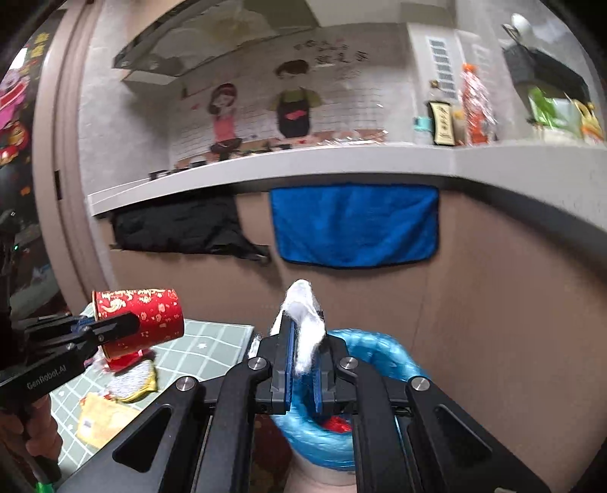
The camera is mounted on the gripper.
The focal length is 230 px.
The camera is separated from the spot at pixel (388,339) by 14.9 inches.
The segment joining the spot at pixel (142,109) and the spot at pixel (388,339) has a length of 61.2 inches.
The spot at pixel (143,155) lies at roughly 39.7 inches from the camera.
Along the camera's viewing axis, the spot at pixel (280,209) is 19.2 inches out.
